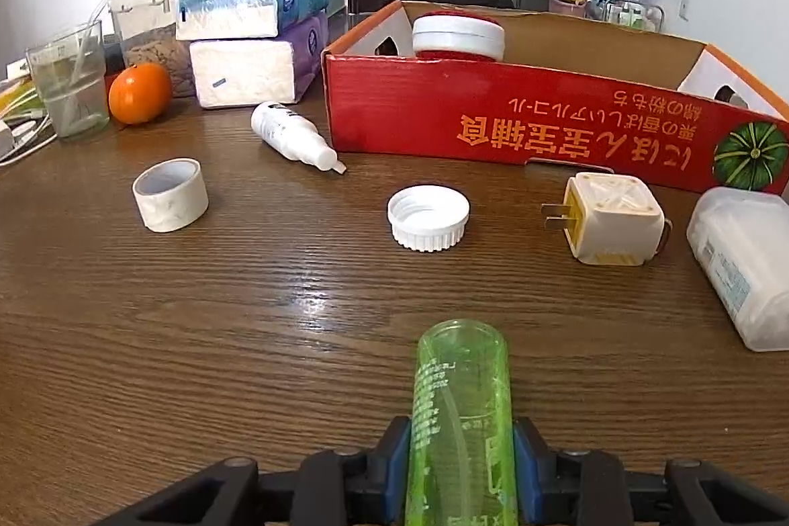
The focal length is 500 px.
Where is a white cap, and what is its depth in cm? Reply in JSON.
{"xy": [426, 217], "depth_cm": 25.5}
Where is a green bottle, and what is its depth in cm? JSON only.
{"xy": [460, 485], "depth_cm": 12.2}
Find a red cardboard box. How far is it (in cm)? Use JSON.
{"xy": [609, 97], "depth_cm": 28.1}
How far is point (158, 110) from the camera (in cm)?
38.1
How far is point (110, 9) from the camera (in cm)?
34.9
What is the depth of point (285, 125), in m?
0.30
